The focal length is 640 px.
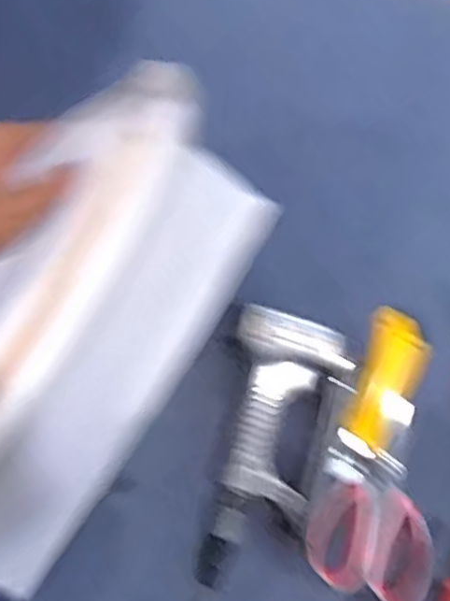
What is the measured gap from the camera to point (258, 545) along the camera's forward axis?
0.616 meters

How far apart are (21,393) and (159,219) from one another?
15.6 cm

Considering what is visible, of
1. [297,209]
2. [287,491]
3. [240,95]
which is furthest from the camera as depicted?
[297,209]

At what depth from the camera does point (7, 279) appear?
42.9 centimetres

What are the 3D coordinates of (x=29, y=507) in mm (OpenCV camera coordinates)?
(-145, 152, 484)

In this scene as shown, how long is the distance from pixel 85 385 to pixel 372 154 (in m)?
0.564

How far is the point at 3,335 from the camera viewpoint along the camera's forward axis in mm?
436

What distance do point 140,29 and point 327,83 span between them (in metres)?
0.250

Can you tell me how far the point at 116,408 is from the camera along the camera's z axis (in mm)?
483

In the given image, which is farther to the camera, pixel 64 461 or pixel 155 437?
pixel 155 437

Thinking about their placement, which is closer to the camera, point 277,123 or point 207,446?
point 207,446

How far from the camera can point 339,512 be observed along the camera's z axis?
0.611 meters

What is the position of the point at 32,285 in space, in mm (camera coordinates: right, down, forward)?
(-132, -11, 437)

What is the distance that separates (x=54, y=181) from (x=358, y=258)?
1.900ft

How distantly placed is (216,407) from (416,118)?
492 millimetres

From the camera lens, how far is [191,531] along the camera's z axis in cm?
62.6

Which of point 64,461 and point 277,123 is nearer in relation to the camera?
point 64,461

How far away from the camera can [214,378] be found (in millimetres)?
617

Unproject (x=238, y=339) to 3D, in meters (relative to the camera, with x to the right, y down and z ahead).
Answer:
(0.013, 0.036, 0.614)

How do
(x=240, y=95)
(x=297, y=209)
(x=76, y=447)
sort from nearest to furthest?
(x=76, y=447), (x=240, y=95), (x=297, y=209)

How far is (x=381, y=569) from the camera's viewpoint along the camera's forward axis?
60.0 cm

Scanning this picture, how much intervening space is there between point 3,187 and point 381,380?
0.406 meters

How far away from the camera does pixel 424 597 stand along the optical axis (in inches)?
23.03
